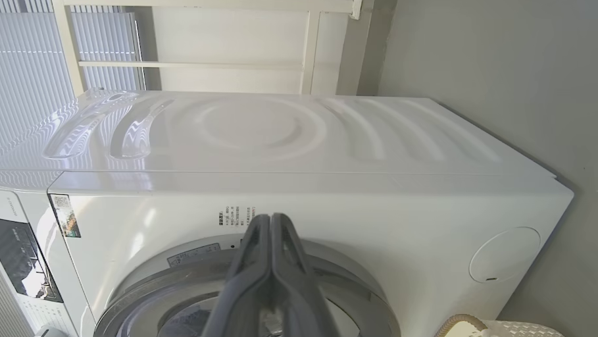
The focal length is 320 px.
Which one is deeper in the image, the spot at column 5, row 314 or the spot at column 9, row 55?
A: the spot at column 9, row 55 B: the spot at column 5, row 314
B

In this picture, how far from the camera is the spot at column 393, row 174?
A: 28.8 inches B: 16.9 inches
B

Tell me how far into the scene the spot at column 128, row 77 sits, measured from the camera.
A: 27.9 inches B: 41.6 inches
B

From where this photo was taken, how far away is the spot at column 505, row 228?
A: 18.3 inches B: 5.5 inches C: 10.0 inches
A

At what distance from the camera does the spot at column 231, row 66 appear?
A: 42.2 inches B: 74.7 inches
A

